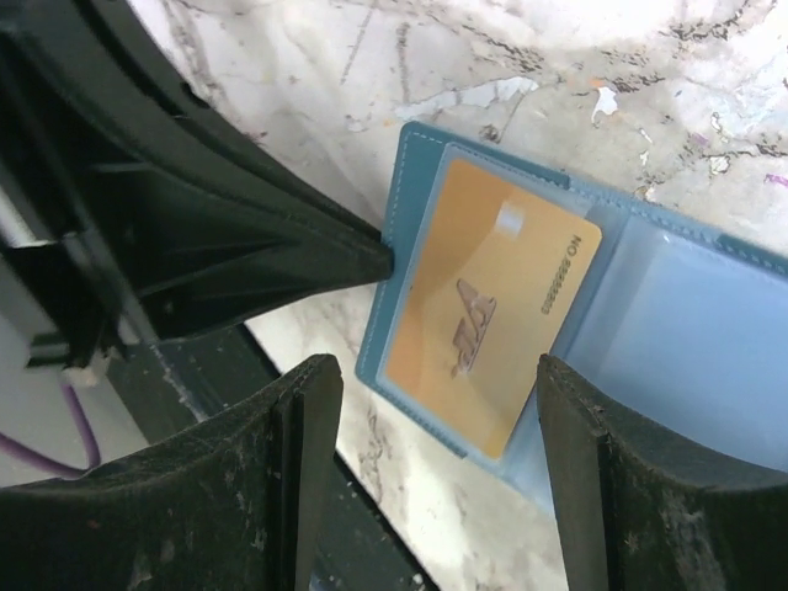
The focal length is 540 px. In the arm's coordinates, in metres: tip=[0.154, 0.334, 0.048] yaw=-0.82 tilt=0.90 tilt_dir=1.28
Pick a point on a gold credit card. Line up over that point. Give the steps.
Gold credit card: at (490, 326)
Where the gripper would land: (488, 347)
Error right in the image ~ 0.002 m
Error up in the image ~ 0.006 m
Image right, in the arm's axes = (cos(yaw), sin(yaw)) = (cos(-0.82), sin(-0.82)) = (0.682, -0.731)
Image up, in the arm's axes = (-sin(yaw), cos(yaw)) = (0.731, 0.682)
Move = error right * image right + error up * image up = 0.002 * (0.682, -0.731) + 0.006 * (0.731, 0.682) = (0.006, 0.003) m
Goal = tip + move = (0.154, 0.334) + (0.006, 0.003) = (0.160, 0.337) m
Distance to move = sqrt(0.006**2 + 0.003**2) = 0.007 m
Already lined up (within 0.02 m)? 0.007 < 0.02, so yes
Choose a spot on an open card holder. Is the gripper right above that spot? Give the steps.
Open card holder: at (729, 333)
Where the gripper would land: (488, 347)
Error right in the image ~ 0.070 m
Error up in the image ~ 0.010 m
Image right, in the arm's axes = (cos(yaw), sin(yaw)) = (cos(-0.82), sin(-0.82)) = (0.682, -0.731)
Image up, in the arm's axes = (-sin(yaw), cos(yaw)) = (0.731, 0.682)
Move = error right * image right + error up * image up = 0.070 * (0.682, -0.731) + 0.010 * (0.731, 0.682) = (0.055, -0.044) m
Goal = tip + move = (0.154, 0.334) + (0.055, -0.044) = (0.209, 0.290) m
Distance to move = sqrt(0.055**2 + (-0.044)**2) = 0.070 m
Lined up (within 0.02 m)? 0.070 >= 0.02, so no
